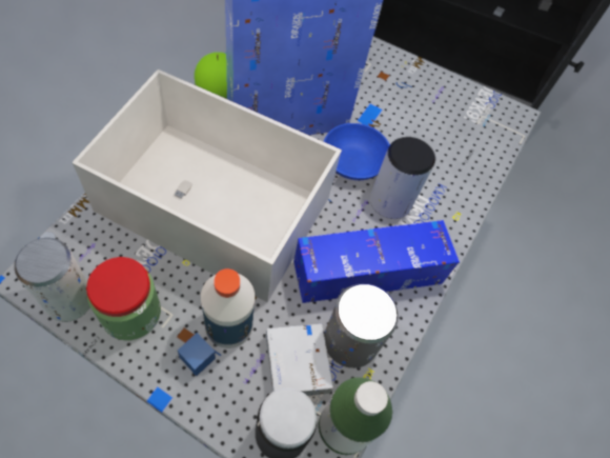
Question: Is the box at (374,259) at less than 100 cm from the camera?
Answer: Yes.

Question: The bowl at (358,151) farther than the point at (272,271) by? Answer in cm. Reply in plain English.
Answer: 22.5 cm behind.

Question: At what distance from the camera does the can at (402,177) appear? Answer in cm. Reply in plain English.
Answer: Somewhere near 74.6 cm.

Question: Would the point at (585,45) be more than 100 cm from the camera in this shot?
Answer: Yes.

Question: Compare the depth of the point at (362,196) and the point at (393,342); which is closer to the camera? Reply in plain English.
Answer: The point at (393,342) is nearer the lens.

